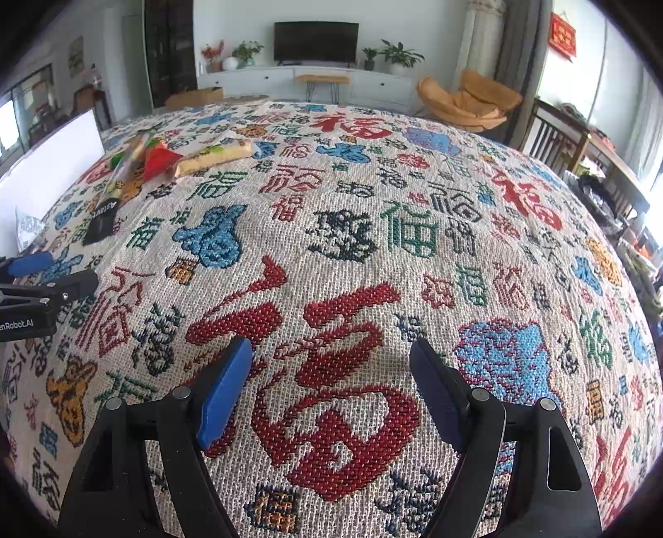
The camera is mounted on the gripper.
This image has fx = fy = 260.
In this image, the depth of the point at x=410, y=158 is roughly 27 cm.
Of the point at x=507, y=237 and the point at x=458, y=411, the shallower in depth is the point at x=458, y=411.
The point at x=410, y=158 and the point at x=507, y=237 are 15 cm apart.
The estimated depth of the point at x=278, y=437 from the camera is 9 cm.
